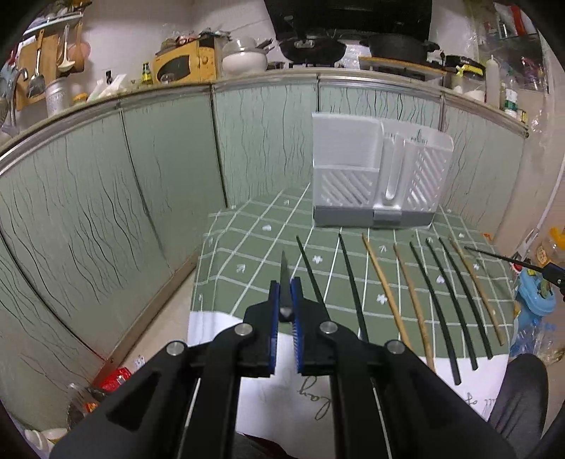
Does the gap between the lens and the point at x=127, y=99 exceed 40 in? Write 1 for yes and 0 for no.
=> 0
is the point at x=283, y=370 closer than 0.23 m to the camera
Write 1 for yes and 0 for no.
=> 1
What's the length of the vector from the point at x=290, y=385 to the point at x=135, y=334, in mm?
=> 719 mm
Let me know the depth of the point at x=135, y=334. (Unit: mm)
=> 591 mm
